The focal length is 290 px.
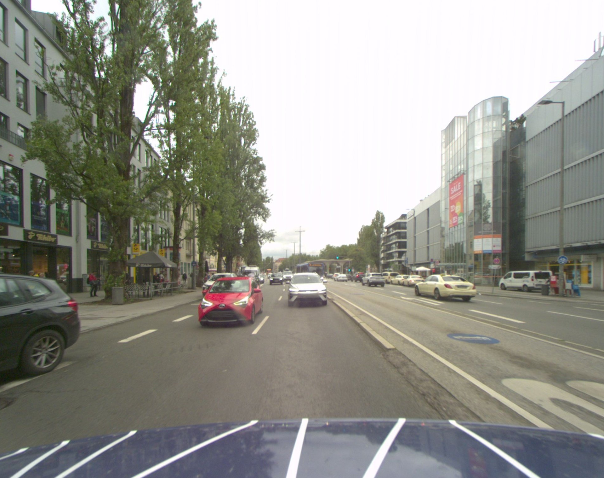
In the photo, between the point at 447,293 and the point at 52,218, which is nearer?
the point at 447,293

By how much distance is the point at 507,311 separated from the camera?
506 inches

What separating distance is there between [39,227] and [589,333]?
28.1 m

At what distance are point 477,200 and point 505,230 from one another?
5078mm

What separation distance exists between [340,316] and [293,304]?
2.43 metres

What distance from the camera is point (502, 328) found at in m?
8.85

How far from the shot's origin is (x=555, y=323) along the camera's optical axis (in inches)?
384

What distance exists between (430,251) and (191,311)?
221ft

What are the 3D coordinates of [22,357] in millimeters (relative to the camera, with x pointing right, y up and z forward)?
(-4173, -1782, 4152)

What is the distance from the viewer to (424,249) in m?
74.5

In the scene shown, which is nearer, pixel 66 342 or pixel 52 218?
pixel 66 342

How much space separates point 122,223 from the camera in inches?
618

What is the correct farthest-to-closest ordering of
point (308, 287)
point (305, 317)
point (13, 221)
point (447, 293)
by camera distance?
point (13, 221) → point (447, 293) → point (308, 287) → point (305, 317)

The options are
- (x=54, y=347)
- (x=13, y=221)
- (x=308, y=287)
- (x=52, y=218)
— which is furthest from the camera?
(x=52, y=218)

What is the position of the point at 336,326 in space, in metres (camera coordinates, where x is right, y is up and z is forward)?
(1.10, -2.72, 8.61)

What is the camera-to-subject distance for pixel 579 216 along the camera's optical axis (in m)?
27.6

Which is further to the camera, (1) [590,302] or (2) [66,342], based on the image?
(1) [590,302]

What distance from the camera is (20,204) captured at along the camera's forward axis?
700 inches

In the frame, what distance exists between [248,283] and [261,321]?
1.42 meters

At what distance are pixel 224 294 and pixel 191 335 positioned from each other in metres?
2.44

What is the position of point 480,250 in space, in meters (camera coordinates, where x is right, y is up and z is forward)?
(22.53, -1.60, 35.92)

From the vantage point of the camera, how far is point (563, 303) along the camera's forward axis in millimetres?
17463

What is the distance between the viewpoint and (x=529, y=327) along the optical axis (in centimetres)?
911
